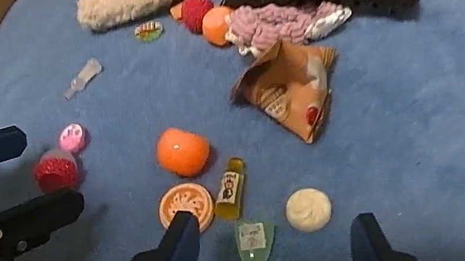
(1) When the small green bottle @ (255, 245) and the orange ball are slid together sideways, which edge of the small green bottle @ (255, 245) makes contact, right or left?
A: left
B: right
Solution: A: left
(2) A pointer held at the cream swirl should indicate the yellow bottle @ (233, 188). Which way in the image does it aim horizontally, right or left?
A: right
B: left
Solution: B: left
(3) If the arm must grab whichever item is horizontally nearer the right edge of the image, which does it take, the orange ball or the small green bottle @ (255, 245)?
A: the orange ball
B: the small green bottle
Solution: B: the small green bottle
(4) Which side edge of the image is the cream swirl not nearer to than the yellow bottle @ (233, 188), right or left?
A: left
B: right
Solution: A: left
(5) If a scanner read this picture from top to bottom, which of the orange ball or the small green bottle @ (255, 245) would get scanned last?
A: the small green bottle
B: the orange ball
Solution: A: the small green bottle
